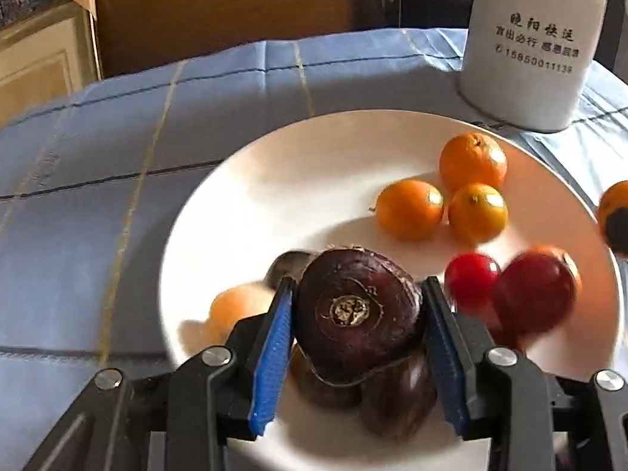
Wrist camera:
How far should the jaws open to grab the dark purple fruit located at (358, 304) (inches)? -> That'd be about 1.6 in.
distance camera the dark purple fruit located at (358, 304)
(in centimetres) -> Estimated at 10.5 cm.
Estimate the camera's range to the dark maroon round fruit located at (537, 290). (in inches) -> Maybe 5.2 in.
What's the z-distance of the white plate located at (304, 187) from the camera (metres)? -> The white plate located at (304, 187) sits about 0.253 m away.
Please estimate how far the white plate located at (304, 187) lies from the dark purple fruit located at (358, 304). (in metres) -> ~0.158 m
